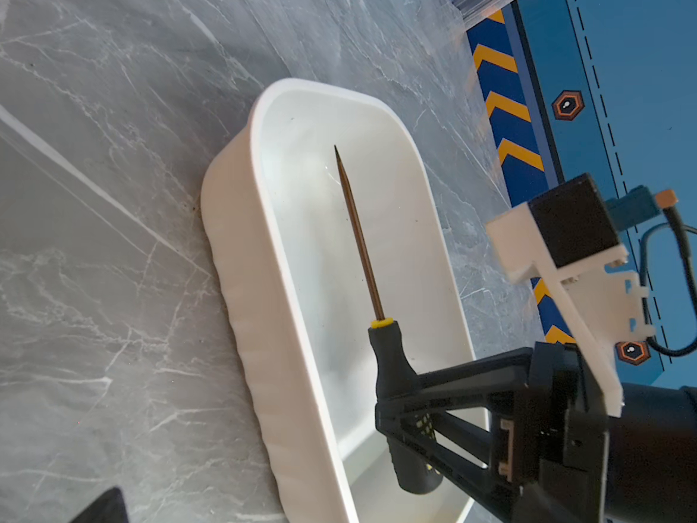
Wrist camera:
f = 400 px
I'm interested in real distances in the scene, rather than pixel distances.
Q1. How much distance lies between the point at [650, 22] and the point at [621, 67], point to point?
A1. 0.060 metres

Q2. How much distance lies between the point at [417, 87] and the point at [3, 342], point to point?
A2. 0.471 metres

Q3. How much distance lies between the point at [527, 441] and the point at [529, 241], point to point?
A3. 0.084 metres

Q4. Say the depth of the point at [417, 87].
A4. 0.498 metres

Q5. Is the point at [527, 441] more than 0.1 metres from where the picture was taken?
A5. Yes

